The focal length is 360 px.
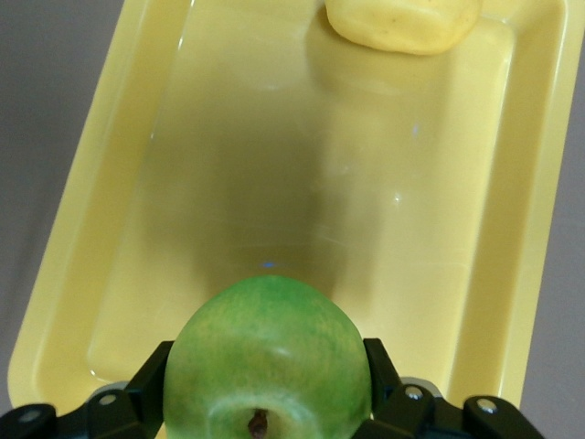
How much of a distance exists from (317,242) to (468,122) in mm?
128

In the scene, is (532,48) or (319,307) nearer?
(319,307)

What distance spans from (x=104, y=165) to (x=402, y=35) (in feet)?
0.62

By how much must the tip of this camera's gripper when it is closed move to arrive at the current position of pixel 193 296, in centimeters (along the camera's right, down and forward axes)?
(-4.9, -1.5, 4.6)

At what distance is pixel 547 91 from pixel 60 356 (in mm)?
309

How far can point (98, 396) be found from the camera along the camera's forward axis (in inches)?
4.23

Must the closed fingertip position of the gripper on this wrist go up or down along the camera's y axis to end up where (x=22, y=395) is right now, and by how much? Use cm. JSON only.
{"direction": "down", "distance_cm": 2.5}

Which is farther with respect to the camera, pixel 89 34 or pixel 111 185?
pixel 89 34

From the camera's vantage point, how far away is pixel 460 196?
0.741ft

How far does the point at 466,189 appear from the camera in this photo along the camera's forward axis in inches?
8.92

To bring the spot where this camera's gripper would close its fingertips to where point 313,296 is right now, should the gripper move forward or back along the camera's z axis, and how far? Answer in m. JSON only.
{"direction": "back", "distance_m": 0.025}

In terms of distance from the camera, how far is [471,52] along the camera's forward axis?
236 millimetres

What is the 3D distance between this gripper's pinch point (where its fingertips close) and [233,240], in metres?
0.07

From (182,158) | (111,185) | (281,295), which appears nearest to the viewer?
(281,295)

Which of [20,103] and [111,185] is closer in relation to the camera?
[111,185]

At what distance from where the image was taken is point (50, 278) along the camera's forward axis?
17.8 cm

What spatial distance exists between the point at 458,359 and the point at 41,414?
0.21 meters

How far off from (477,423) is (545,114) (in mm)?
186

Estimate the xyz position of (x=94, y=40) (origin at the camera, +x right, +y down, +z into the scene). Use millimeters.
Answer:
(-129, -116, 226)

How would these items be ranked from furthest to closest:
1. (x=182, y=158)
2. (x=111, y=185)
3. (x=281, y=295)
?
(x=182, y=158) > (x=111, y=185) > (x=281, y=295)

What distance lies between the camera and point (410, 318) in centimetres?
21.6

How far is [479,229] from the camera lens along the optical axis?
0.736 ft

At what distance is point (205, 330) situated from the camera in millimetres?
125

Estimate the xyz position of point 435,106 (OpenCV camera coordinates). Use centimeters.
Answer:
(9.2, -7.5, 23.1)

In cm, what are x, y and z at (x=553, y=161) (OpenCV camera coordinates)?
(14.7, -3.4, 19.9)

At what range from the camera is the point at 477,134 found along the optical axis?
0.757 ft

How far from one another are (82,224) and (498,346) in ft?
0.77
